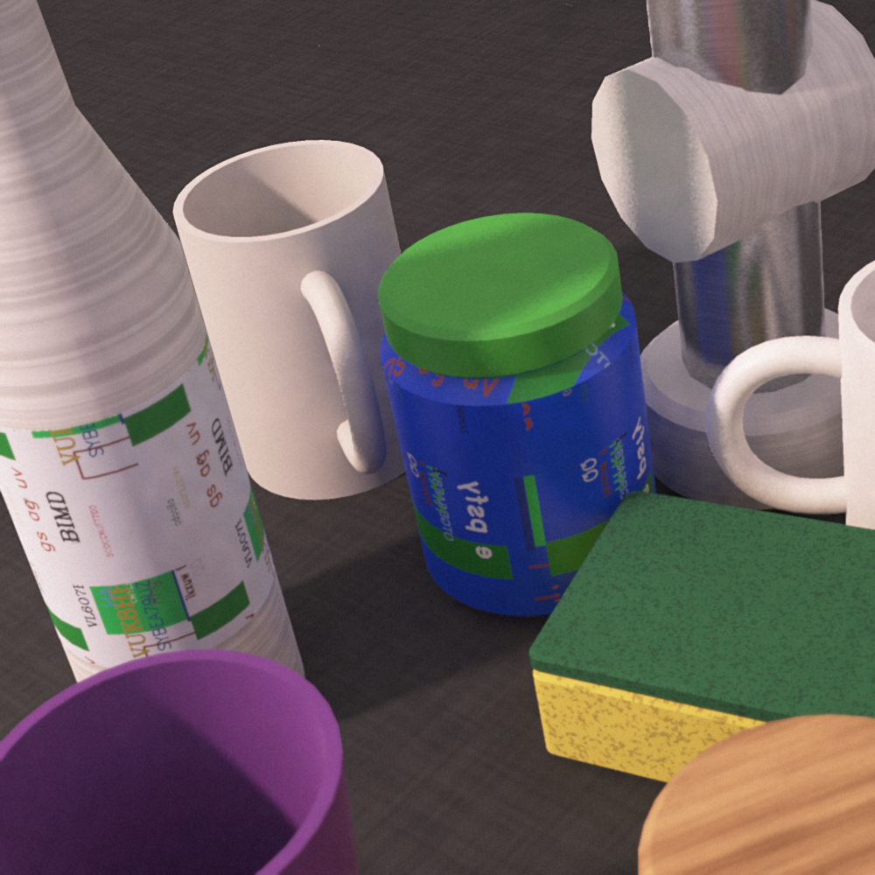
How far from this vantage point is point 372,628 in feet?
1.593

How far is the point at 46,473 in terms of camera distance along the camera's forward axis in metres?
0.392

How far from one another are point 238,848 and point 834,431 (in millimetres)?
221

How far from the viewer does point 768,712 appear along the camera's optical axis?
1.263ft

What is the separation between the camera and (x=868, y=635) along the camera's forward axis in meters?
0.398

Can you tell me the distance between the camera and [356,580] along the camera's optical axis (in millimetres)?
505

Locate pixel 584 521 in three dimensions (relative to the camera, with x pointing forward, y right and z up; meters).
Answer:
(0.453, 0.040, -0.023)

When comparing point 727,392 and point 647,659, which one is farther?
point 727,392

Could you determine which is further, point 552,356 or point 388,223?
point 388,223

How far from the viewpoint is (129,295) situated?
376 mm

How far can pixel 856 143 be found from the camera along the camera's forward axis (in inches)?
17.72

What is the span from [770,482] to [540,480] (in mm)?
70

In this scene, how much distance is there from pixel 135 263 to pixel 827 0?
52.6 centimetres

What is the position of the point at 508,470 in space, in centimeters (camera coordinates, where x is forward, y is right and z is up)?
(44.0, 1.9, -0.9)

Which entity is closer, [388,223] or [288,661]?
[288,661]

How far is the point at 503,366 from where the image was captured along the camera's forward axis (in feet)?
1.394

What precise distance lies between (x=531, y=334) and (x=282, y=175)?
15.6 centimetres
